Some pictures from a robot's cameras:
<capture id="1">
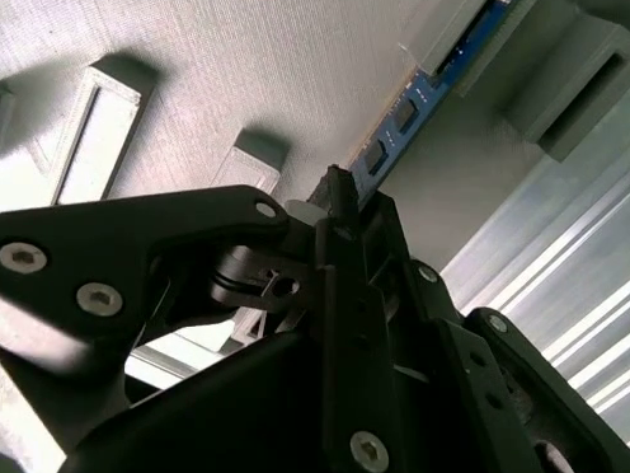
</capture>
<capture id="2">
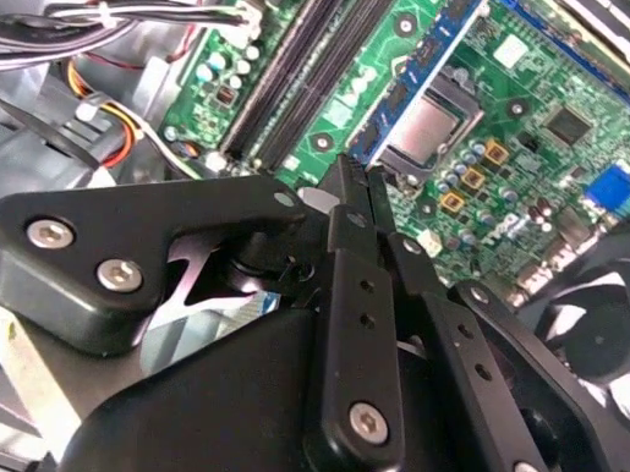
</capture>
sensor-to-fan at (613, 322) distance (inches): 8
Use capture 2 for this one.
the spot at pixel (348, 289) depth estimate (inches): 4
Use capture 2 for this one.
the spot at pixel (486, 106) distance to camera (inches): 10
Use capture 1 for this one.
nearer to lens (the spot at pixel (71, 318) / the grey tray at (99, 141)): spot at pixel (71, 318)
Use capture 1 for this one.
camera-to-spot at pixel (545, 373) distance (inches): 4
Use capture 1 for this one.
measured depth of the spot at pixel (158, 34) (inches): 6
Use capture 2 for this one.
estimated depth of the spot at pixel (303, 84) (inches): 10
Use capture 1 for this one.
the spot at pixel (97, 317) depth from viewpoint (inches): 3
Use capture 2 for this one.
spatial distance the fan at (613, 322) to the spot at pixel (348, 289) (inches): 7
